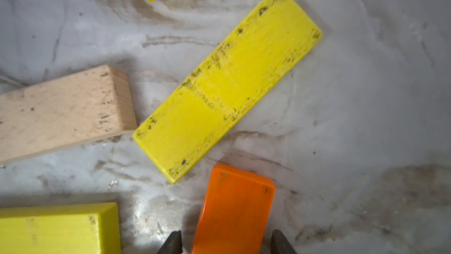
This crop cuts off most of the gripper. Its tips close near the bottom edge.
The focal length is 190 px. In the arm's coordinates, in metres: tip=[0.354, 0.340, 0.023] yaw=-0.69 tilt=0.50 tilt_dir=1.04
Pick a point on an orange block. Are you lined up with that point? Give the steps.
Orange block: at (235, 199)
Going straight down, the gripper lands at: (228, 242)
Offset right in the image ≈ 0.004 m
Offset up in the image ≈ 0.023 m
Image right, in the arm's axes = (cos(yaw), sin(yaw)) = (cos(-0.69), sin(-0.69)) = (0.771, -0.637)
Image up, in the arm's axes = (-sin(yaw), cos(yaw)) = (0.637, 0.771)
Move = offset right × image right + offset up × image up = 0.004 × (0.771, -0.637) + 0.023 × (0.637, 0.771) = (0.018, 0.015) m
Target = tip + move = (0.354, 0.340) + (0.018, 0.015) = (0.372, 0.355) m
Length of the move = √(0.018² + 0.015²) = 0.023 m
Lined up (within 0.02 m)? 0.023 ≥ 0.02, so no
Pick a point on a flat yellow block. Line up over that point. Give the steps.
Flat yellow block: at (226, 85)
Going straight down, the gripper lands at: (228, 242)
Offset right in the image ≈ 0.000 m
Offset up in the image ≈ 0.069 m
Image right, in the arm's axes = (cos(yaw), sin(yaw)) = (cos(-0.69), sin(-0.69)) = (0.771, -0.637)
Image up, in the arm's axes = (-sin(yaw), cos(yaw)) = (0.637, 0.771)
Move = offset right × image right + offset up × image up = 0.000 × (0.771, -0.637) + 0.069 × (0.637, 0.771) = (0.044, 0.053) m
Target = tip + move = (0.354, 0.340) + (0.044, 0.053) = (0.398, 0.393) m
Length of the move = √(0.044² + 0.053²) = 0.069 m
Lined up already (within 0.02 m)? 0.069 ≥ 0.02, so no
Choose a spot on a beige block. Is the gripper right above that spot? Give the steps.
Beige block: at (43, 115)
Going straight down, the gripper lands at: (228, 242)
Offset right in the image ≈ -0.086 m
Offset up in the image ≈ 0.056 m
Image right, in the arm's axes = (cos(yaw), sin(yaw)) = (cos(-0.69), sin(-0.69)) = (0.771, -0.637)
Image up, in the arm's axes = (-sin(yaw), cos(yaw)) = (0.637, 0.771)
Move = offset right × image right + offset up × image up = -0.086 × (0.771, -0.637) + 0.056 × (0.637, 0.771) = (-0.031, 0.098) m
Target = tip + move = (0.354, 0.340) + (-0.031, 0.098) = (0.323, 0.438) m
Length of the move = √((-0.031)² + 0.098²) = 0.103 m
Lined up (within 0.02 m)? 0.103 ≥ 0.02, so no
